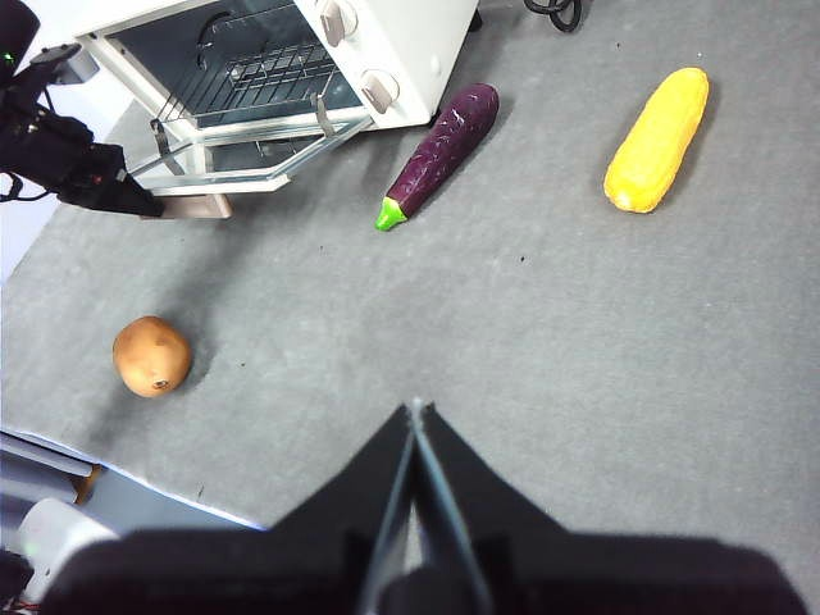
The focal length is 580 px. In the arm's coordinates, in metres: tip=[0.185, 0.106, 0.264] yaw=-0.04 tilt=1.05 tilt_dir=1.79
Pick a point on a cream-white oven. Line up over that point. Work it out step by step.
Cream-white oven: pixel (399, 44)
Where the gripper would land: (598, 599)
Error right in the image ≈ -0.078 m
Error up in the image ≈ 0.413 m
Image right, in the arm's axes = (cos(yaw), sin(yaw)) = (cos(-0.04), sin(-0.04)) = (0.999, -0.040)
Image up, in the arm's axes = (-sin(yaw), cos(yaw)) = (0.040, 0.999)
Move = error right × image right + error up × image up = -0.078 × (0.999, -0.040) + 0.413 × (0.040, 0.999) = (-0.061, 0.416) m
Goal = tip + move = (0.185, 0.106) + (-0.061, 0.416) = (0.124, 0.522) m
Distance to move = √((-0.061)² + 0.416²) = 0.420 m
Lined up before the move (within 0.02 m)? 0.420 ≥ 0.02, so no
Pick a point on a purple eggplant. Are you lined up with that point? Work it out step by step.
Purple eggplant: pixel (436, 154)
Where the gripper would land: (598, 599)
Error right in the image ≈ -0.076 m
Error up in the image ≈ 0.360 m
Image right, in the arm's axes = (cos(yaw), sin(yaw)) = (cos(-0.04), sin(-0.04)) = (0.999, -0.040)
Image up, in the arm's axes = (-sin(yaw), cos(yaw)) = (0.040, 0.999)
Move = error right × image right + error up × image up = -0.076 × (0.999, -0.040) + 0.360 × (0.040, 0.999) = (-0.062, 0.363) m
Goal = tip + move = (0.185, 0.106) + (-0.062, 0.363) = (0.123, 0.469) m
Distance to move = √((-0.062)² + 0.363²) = 0.368 m
Lined up (within 0.02 m)? 0.368 ≥ 0.02, so no
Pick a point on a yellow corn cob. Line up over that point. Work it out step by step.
Yellow corn cob: pixel (656, 140)
Where the gripper would land: (598, 599)
Error right in the image ≈ 0.097 m
Error up in the image ≈ 0.283 m
Image right, in the arm's axes = (cos(yaw), sin(yaw)) = (cos(-0.04), sin(-0.04)) = (0.999, -0.040)
Image up, in the arm's axes = (-sin(yaw), cos(yaw)) = (0.040, 0.999)
Move = error right × image right + error up × image up = 0.097 × (0.999, -0.040) + 0.283 × (0.040, 0.999) = (0.108, 0.279) m
Goal = tip + move = (0.185, 0.106) + (0.108, 0.279) = (0.293, 0.385) m
Distance to move = √(0.108² + 0.279²) = 0.299 m
Lined up before the move (within 0.02 m)? 0.299 ≥ 0.02, so no
